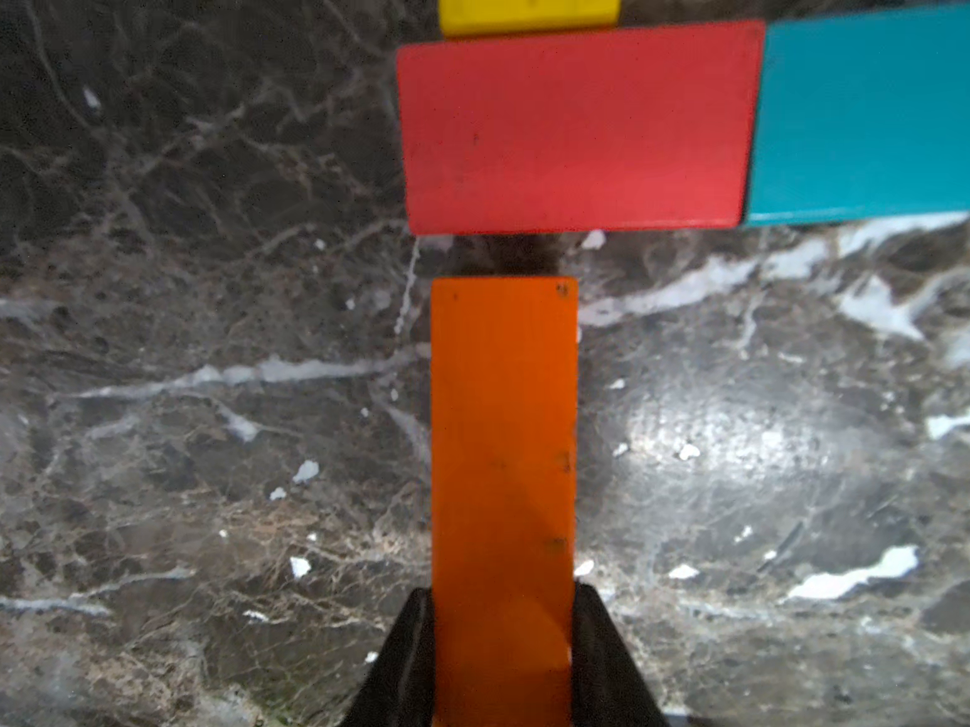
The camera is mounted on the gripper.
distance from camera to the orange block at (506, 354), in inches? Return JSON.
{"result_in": 3.1}
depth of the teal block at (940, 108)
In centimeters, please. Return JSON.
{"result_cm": 6.7}
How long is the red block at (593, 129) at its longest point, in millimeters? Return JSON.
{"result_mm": 60}
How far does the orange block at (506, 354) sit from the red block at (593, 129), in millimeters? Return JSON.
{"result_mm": 40}
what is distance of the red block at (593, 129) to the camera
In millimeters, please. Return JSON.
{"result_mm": 72}
